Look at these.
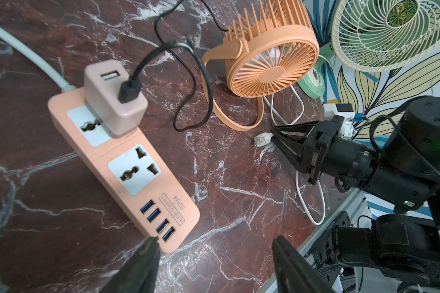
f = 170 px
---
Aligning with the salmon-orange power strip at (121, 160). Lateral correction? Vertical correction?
8.3 cm to the left, then 1.2 cm up.

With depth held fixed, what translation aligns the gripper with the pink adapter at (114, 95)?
7.0 cm to the left, then 6.7 cm up.

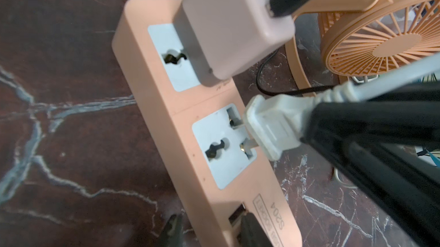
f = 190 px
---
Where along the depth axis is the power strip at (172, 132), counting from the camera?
9.2 cm.

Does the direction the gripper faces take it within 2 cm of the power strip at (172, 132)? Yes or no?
No.

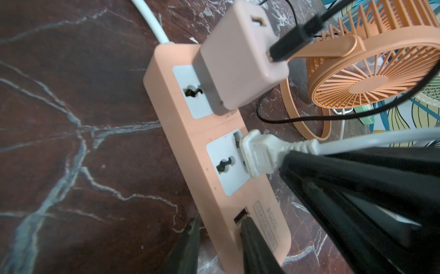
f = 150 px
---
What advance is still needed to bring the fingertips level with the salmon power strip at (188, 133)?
1.9 cm.

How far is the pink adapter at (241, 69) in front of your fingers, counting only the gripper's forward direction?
2.1 cm.

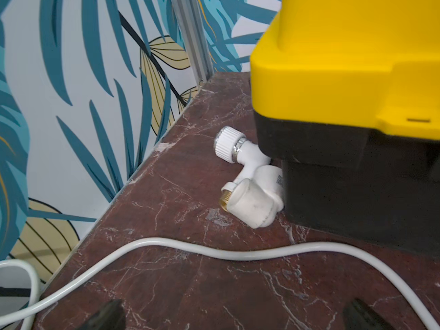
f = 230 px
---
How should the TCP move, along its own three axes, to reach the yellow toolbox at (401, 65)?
6.3 cm to the right, then 8.5 cm up, then 3.2 cm forward.

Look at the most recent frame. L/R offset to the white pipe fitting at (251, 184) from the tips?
1.7 cm to the right.

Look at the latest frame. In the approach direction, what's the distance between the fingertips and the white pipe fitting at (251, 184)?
11.6 cm.

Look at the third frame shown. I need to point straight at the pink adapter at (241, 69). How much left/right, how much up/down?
1.1 cm to the right, then 8.2 cm up.

